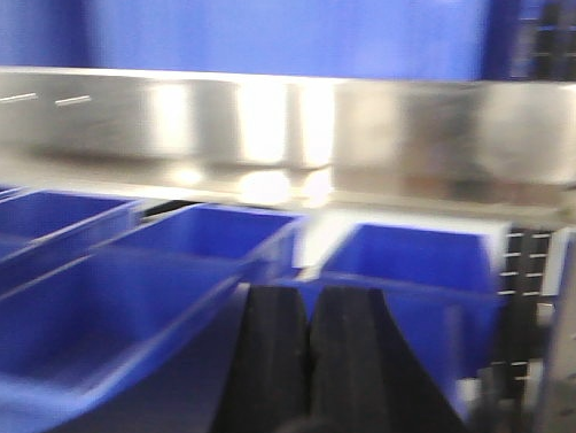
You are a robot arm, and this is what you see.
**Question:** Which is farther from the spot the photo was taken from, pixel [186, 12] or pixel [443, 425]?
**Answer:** pixel [186, 12]

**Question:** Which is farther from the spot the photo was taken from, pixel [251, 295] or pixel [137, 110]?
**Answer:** pixel [137, 110]

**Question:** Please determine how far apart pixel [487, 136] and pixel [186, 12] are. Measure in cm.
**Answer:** approximately 27.7 centimetres

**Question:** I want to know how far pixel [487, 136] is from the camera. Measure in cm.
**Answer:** approximately 41.5 centimetres

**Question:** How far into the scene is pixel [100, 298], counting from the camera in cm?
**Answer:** approximately 104.7 centimetres

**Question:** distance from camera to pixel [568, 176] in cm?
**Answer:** approximately 42.6 centimetres

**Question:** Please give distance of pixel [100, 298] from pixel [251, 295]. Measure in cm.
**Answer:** approximately 99.7 centimetres

